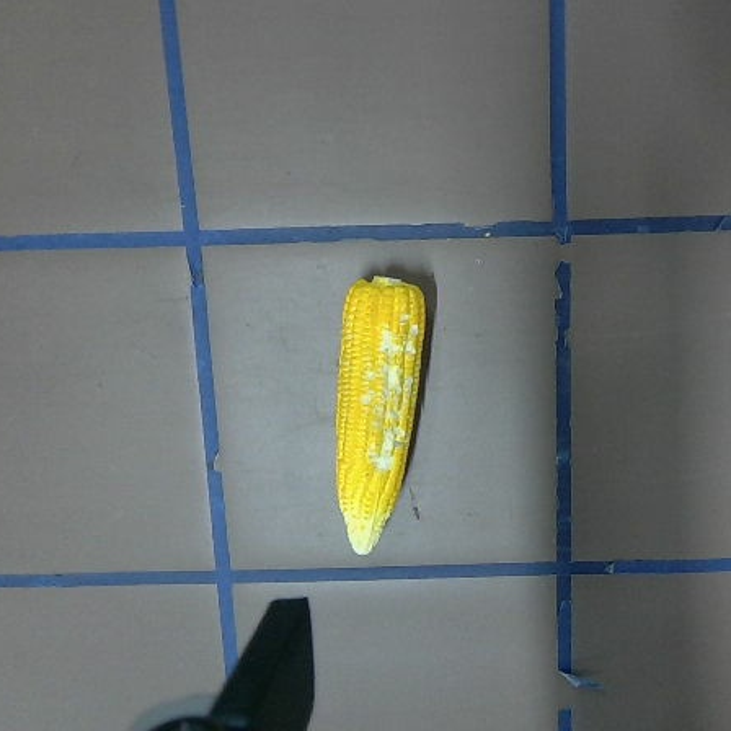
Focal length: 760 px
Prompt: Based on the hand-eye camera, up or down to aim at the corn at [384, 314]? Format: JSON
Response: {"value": "up"}

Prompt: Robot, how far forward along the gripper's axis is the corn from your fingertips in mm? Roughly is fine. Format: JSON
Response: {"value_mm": 305}

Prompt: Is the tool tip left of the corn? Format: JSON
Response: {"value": false}

